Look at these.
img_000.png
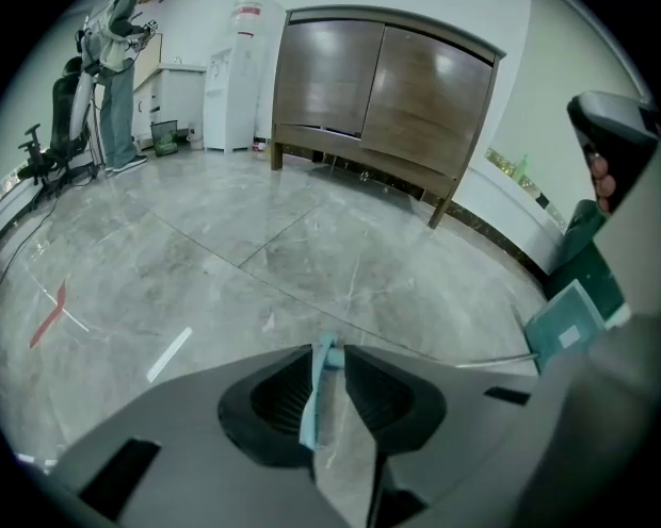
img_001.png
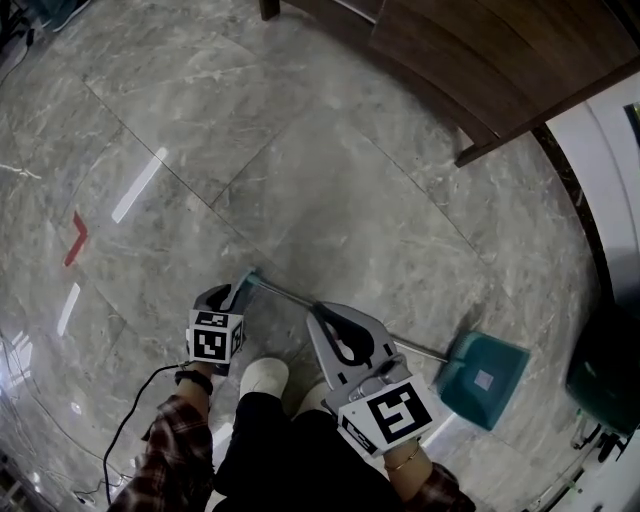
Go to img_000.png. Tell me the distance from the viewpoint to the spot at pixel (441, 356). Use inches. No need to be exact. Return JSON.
{"result_in": 8}

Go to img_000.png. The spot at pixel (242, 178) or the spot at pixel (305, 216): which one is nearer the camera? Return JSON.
{"result": "spot at pixel (305, 216)"}

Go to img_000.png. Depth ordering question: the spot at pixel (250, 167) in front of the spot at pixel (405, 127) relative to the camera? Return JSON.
{"result": false}

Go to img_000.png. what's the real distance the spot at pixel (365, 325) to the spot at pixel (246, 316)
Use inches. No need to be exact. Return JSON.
{"result_in": 7}

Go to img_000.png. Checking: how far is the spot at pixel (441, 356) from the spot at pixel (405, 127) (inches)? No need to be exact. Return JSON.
{"result_in": 25}

